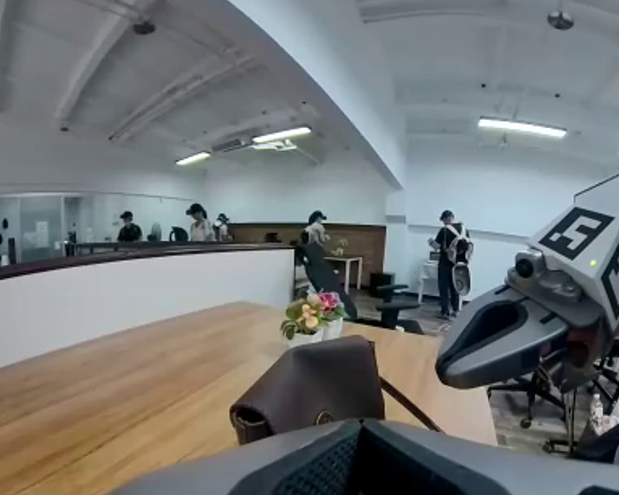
Judging from the image, how far is point (582, 303) from point (477, 114) in feet?
Approximately 14.3 ft.
Work out whether point (519, 393) or point (529, 136) is the more distant one.
Point (529, 136) is the more distant one.
In this image, which is closer: point (152, 324) or point (582, 303)?
Point (582, 303) is the nearer one.
Could you work out the distance between point (227, 102) and point (477, 125) in feet?
Roughly 13.9 ft in a straight line.
From the camera, how far is point (477, 114) in feet?
10.2 ft from the camera.
From the camera, how far is point (227, 102) in feet?
13.6 ft from the camera.
Give an estimate of the distance between point (152, 324) and point (519, 393). Give it in feet.
Around 8.0 ft.
